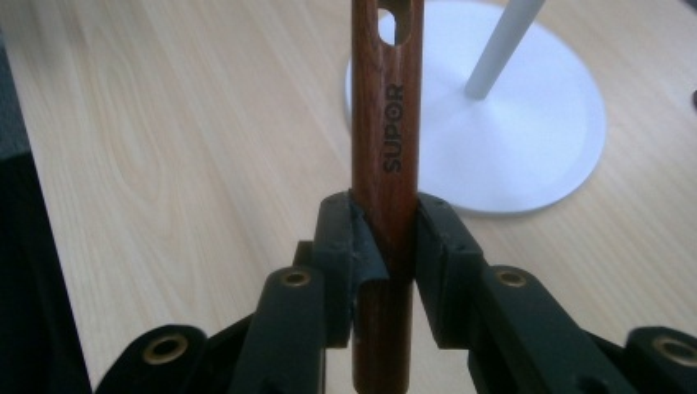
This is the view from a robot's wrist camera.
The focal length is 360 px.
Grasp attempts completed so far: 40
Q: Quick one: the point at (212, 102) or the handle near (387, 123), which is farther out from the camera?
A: point at (212, 102)
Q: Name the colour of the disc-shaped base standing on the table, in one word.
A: White
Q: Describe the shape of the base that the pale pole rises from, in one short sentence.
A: The base is a flat, round disc.
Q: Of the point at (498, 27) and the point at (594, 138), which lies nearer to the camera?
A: point at (498, 27)
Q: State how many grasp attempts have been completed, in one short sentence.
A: 40 grasp attempts have been completed.
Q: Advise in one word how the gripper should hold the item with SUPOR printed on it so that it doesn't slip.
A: Firmly
